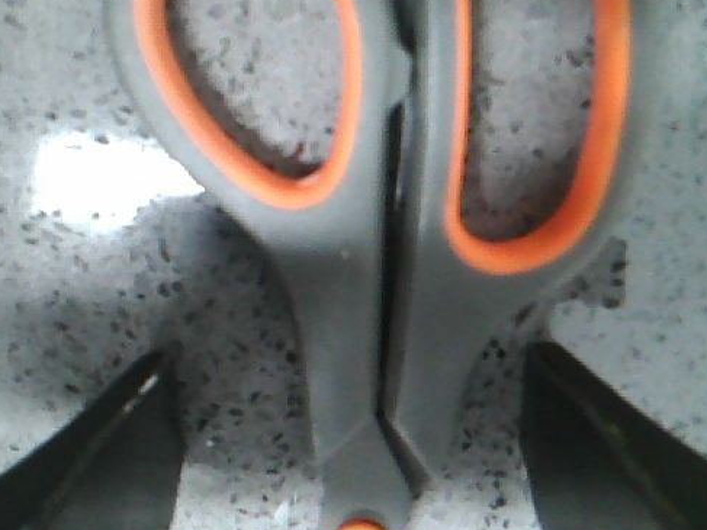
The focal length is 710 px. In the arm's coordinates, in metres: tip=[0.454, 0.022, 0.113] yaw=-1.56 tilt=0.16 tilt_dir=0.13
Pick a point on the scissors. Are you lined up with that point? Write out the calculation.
Scissors: at (381, 294)
Where the gripper would land: (352, 398)
Error right in the image ≈ 0.005 m
Error up in the image ≈ 0.018 m
Image right, in the arm's axes = (cos(yaw), sin(yaw)) = (cos(-1.56), sin(-1.56)) = (0.011, -1.000)
Image up, in the arm's axes = (-sin(yaw), cos(yaw)) = (1.000, 0.011)
Move = error right · image right + error up · image up = 0.005 · (0.011, -1.000) + 0.018 · (1.000, 0.011) = (0.018, -0.005) m
New position = tip + move = (0.454, 0.022) + (0.018, -0.005) = (0.472, 0.017) m
Length of the move = √(0.018² + (-0.005)²) = 0.019 m
Lined up (within 0.02 m)? 0.019 < 0.02, so yes
